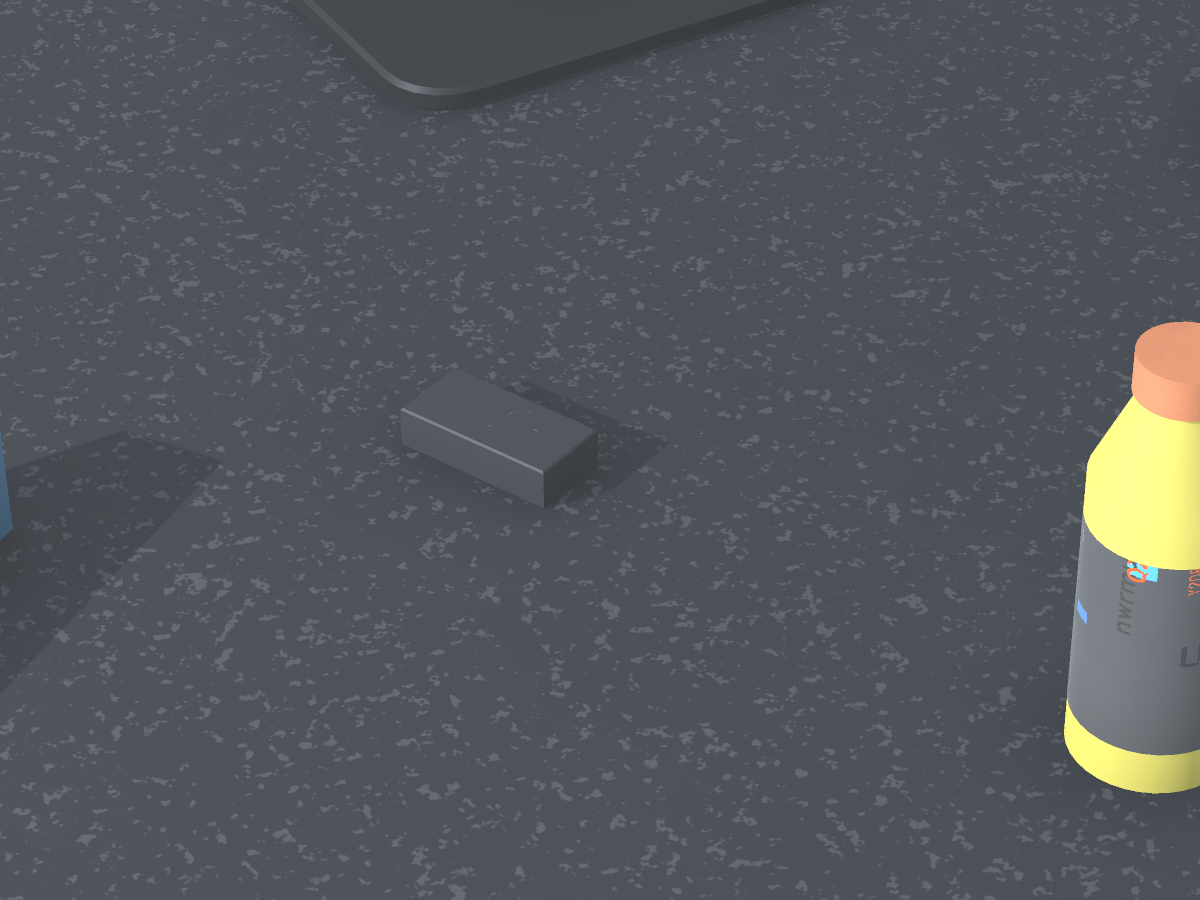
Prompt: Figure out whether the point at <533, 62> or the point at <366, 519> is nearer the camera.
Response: the point at <366, 519>

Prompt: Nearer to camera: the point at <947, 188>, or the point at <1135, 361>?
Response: the point at <1135, 361>

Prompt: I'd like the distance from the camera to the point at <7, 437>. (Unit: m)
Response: ~1.27 m

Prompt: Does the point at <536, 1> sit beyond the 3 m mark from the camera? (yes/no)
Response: no

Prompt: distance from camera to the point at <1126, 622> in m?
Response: ~1.09 m

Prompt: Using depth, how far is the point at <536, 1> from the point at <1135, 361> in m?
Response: ~0.48 m

